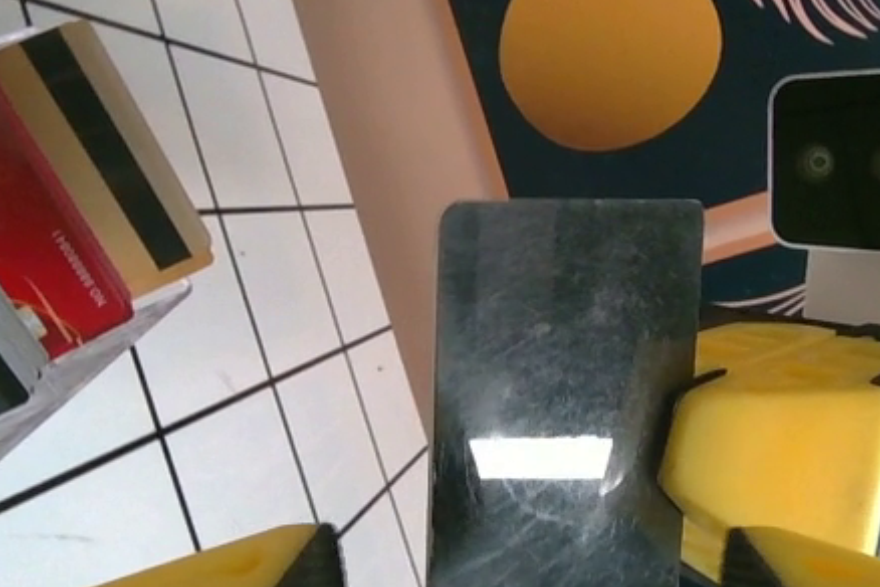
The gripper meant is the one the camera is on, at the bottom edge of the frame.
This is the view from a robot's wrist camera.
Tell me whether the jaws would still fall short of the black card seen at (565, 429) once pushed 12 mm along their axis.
Yes.
